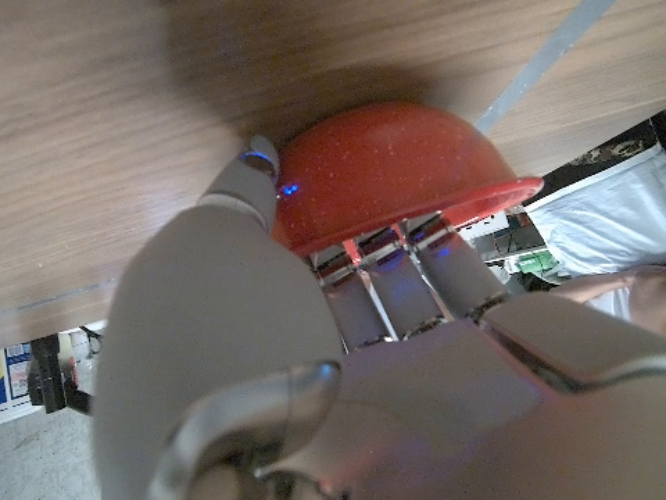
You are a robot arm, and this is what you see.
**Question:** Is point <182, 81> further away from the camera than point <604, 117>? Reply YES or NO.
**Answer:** NO

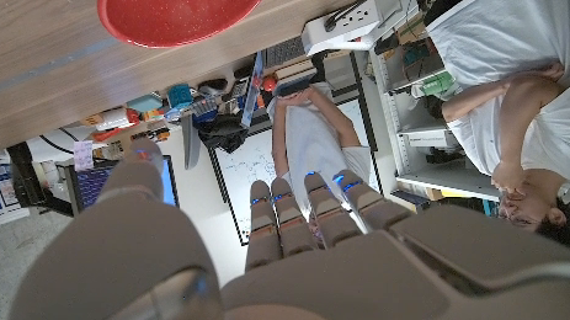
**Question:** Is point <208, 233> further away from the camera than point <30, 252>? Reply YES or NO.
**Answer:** YES

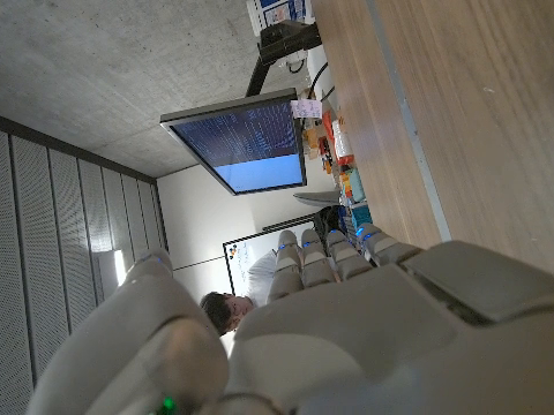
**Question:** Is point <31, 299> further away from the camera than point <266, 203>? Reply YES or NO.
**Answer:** NO

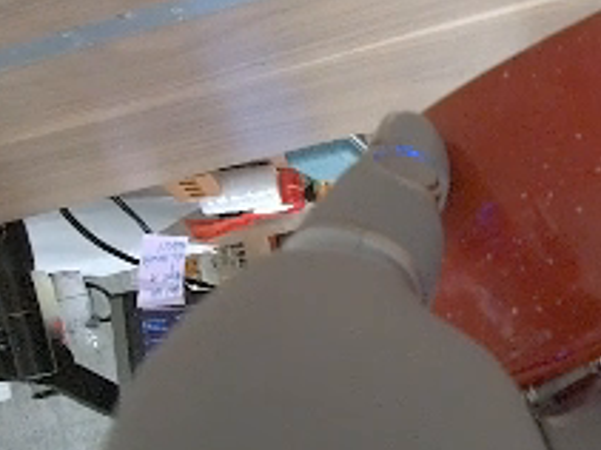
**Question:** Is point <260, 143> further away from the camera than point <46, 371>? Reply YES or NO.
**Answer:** NO

